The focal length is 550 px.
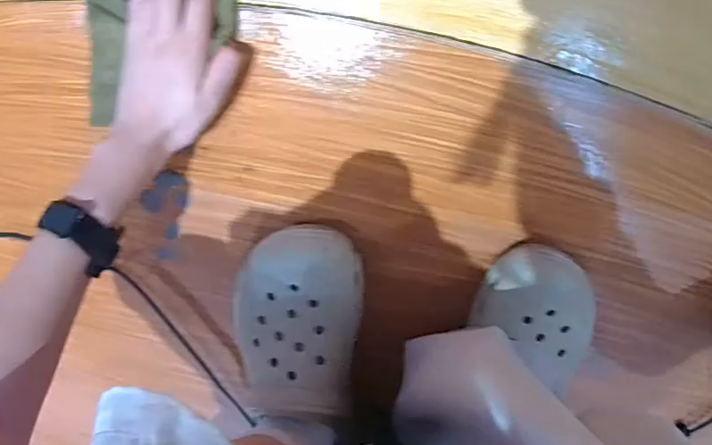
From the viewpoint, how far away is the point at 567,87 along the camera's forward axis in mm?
374

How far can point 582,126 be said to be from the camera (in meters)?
0.382

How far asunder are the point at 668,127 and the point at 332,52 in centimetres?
26.2

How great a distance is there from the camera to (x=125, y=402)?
148 millimetres

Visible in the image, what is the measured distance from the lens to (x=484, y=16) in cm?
36.1

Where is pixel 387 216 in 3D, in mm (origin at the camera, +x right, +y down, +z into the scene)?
(24, -4, 428)

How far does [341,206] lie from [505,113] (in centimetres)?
14.4

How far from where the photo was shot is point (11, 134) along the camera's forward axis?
438 millimetres

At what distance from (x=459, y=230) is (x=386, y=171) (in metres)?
0.073

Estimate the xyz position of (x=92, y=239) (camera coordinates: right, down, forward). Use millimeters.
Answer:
(-168, 7, 324)

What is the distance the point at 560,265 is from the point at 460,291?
9.2cm

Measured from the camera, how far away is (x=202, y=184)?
1.418ft

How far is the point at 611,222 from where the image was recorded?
406 millimetres

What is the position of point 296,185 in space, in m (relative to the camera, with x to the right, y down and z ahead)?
(-0.046, -0.029, 0.425)

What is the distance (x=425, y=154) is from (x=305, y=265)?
0.396 feet

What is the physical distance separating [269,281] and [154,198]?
0.127 metres

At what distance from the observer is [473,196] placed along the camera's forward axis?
1.350 ft

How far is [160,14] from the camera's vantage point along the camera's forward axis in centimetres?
35.1
